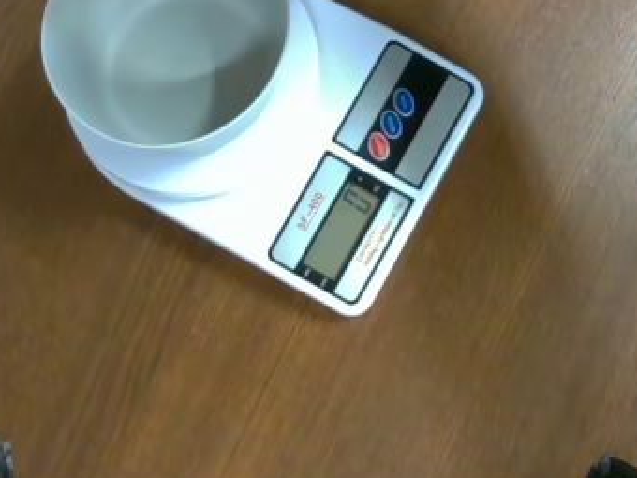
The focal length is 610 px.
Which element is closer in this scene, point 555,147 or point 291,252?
point 291,252

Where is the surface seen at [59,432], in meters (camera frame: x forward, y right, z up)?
(0.340, -0.149, -0.111)

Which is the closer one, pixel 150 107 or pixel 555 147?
pixel 150 107

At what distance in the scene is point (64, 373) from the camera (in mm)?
346

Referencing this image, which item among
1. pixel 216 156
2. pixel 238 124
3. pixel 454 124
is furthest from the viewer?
pixel 454 124

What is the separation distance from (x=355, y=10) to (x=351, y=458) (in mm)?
263

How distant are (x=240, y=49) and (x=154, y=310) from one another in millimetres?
153

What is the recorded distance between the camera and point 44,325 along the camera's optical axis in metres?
0.352

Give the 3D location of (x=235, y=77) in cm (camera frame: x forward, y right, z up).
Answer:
(32.6, -4.4, 8.5)

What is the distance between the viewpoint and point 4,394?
1.134ft

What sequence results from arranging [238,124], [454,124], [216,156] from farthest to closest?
[454,124] > [216,156] > [238,124]

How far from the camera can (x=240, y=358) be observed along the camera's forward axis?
341 millimetres

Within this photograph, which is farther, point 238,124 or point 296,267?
point 296,267

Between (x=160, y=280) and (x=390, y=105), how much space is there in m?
0.165

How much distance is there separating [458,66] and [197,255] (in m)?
0.183

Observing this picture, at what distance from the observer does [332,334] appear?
1.118 ft

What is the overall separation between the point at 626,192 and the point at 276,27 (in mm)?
213

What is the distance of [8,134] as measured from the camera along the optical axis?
376mm

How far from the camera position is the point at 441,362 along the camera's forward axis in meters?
0.334

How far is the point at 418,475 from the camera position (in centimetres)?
32.4

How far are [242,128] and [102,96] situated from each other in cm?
8.0

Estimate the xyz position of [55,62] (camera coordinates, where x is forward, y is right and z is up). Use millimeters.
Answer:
(291, -126, 84)

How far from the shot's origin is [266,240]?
0.330 m
